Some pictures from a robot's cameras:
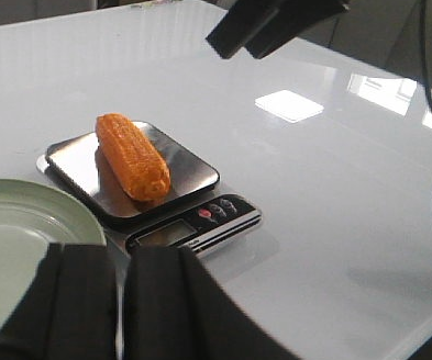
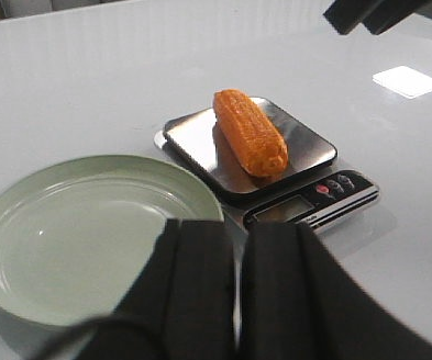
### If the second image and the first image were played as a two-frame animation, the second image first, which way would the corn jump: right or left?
Left.

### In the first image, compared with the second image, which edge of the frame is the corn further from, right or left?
Right.

